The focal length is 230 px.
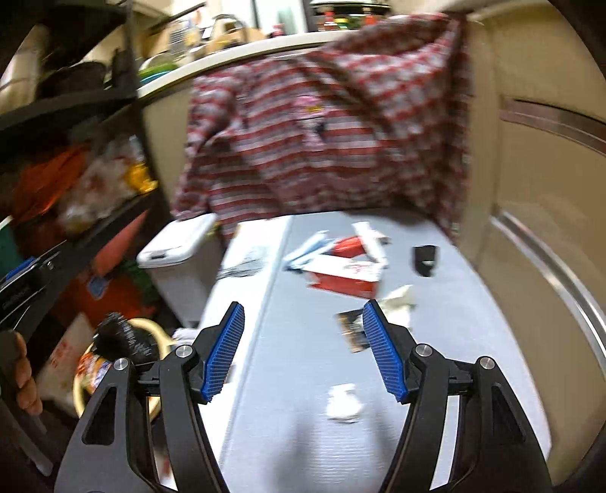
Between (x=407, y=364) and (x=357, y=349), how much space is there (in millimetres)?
232

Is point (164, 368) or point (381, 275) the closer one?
point (164, 368)

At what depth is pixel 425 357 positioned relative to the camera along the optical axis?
0.067m

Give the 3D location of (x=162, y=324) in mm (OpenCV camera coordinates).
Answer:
(-467, 252, 642)

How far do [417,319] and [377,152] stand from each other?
0.341 metres

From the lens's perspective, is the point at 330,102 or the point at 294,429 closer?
the point at 294,429

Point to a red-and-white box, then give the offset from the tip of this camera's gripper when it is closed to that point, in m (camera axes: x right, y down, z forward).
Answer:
(347,275), offset (0.067, 0.004, 0.224)

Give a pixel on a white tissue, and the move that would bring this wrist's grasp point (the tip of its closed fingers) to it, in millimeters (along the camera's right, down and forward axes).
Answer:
(343,402), offset (39, 118, 66)

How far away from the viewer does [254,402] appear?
230mm

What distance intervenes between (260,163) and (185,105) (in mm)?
314

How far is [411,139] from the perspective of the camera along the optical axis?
14.31 inches

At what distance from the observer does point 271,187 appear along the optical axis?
63.8cm

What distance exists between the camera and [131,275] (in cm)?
61.8

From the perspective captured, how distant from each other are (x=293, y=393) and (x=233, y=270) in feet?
0.958

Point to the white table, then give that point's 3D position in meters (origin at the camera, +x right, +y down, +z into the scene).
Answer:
(295, 436), at (-0.007, 0.201, 0.190)

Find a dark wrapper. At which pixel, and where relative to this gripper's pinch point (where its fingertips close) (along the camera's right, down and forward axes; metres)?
(352, 330), offset (0.068, 0.077, 0.176)

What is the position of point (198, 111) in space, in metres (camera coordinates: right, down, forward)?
(-0.294, -0.386, 0.527)

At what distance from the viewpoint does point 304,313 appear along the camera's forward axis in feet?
1.150

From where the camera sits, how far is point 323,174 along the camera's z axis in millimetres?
588

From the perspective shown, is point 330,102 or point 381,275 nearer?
point 381,275

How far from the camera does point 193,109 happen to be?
0.528m
